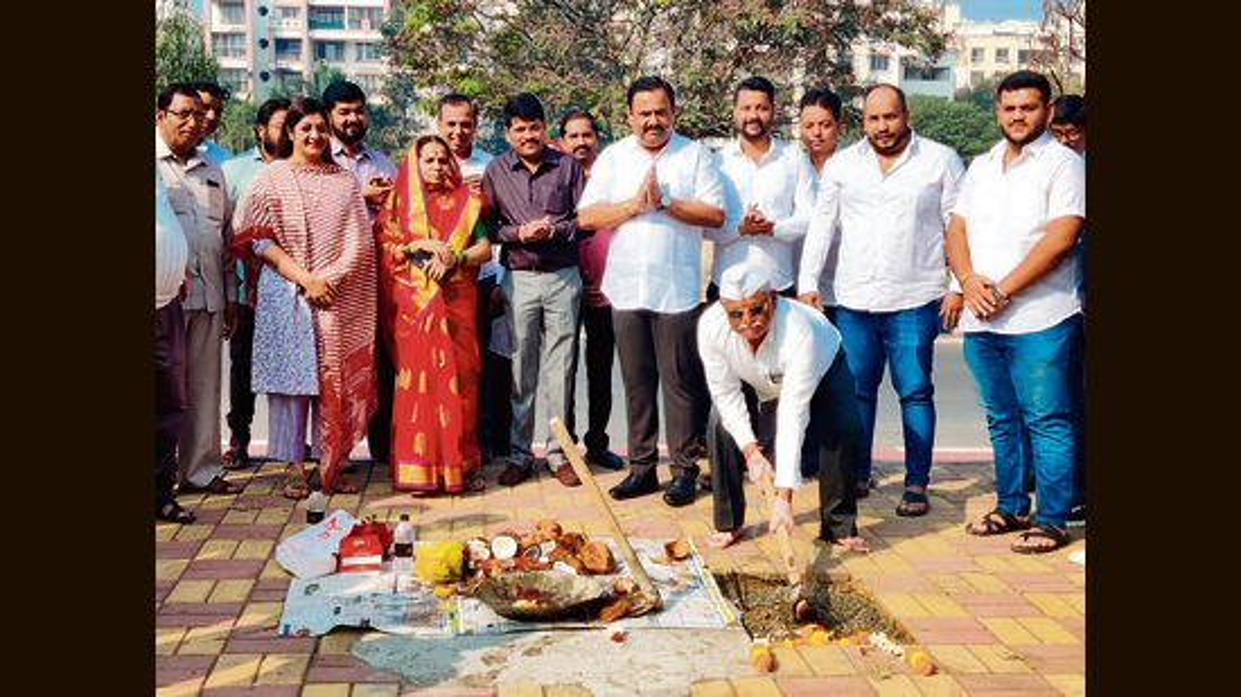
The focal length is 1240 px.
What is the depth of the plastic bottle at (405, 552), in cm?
491.4
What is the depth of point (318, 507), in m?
5.30
